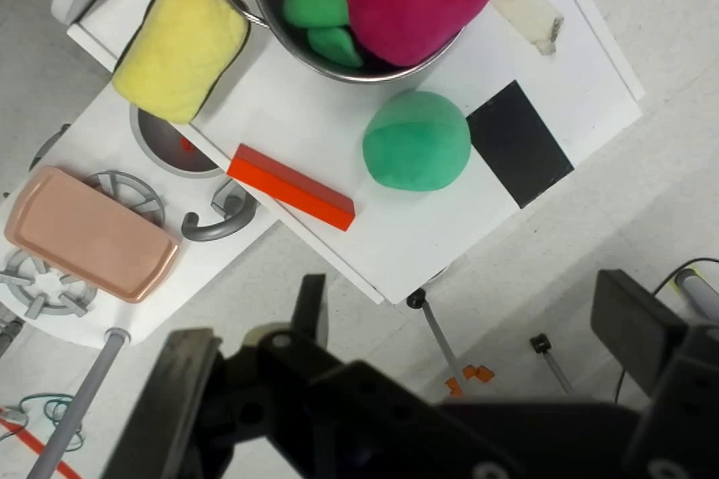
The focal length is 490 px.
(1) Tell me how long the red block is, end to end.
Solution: Estimated 89 mm.
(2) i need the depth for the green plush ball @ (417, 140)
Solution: Estimated at 289 mm.
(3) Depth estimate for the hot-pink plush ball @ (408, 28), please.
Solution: About 244 mm from the camera.
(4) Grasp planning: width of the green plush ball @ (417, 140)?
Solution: Around 66 mm across.
